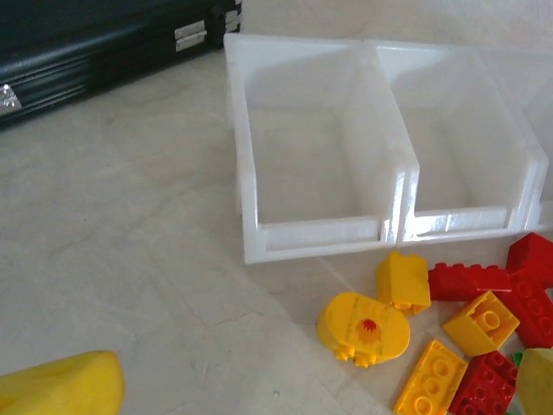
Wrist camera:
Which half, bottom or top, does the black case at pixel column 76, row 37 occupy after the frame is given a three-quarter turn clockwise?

bottom

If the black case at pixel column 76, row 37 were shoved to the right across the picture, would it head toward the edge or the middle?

the middle

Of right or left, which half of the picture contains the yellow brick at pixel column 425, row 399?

right

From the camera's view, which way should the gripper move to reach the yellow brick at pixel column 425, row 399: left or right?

right

